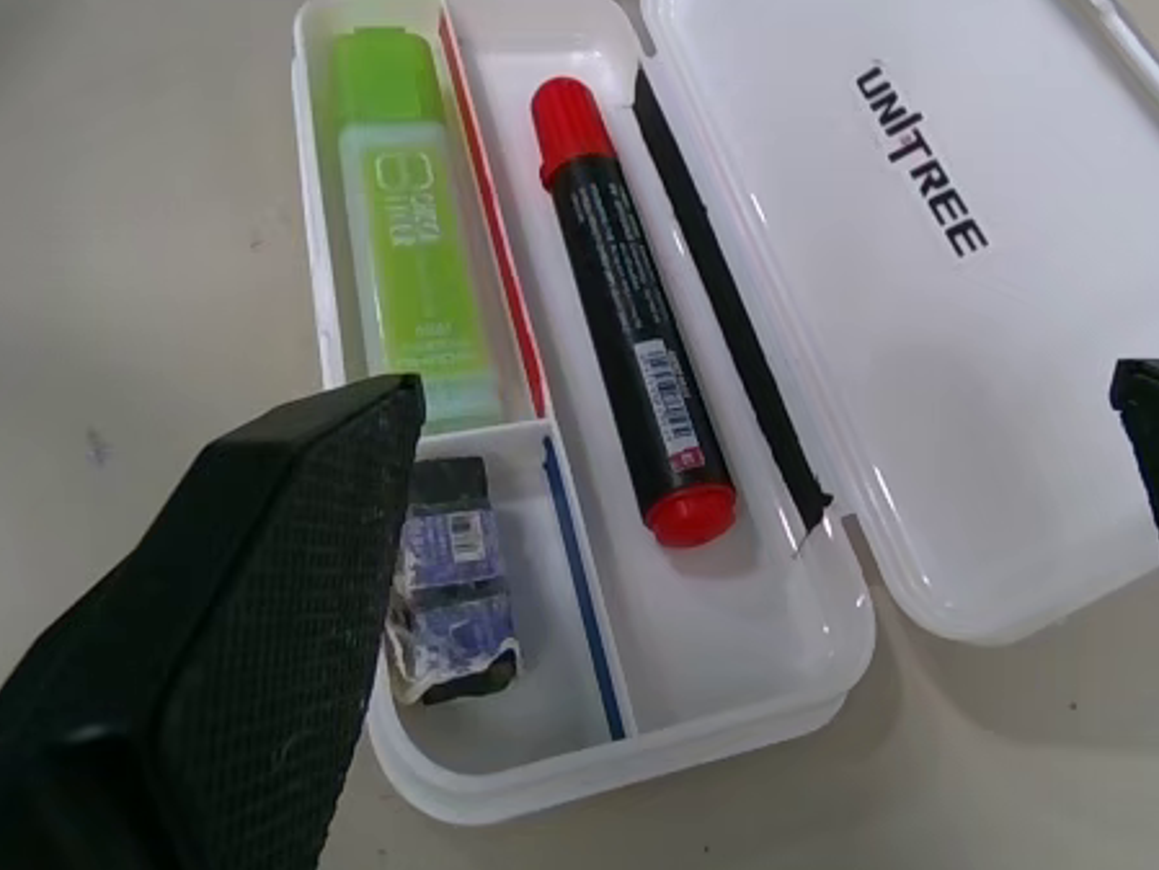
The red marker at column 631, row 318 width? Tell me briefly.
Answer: The real width of the red marker at column 631, row 318 is roughly 0.018 metres.
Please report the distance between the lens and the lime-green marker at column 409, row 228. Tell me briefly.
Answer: The depth of the lime-green marker at column 409, row 228 is 0.227 metres.
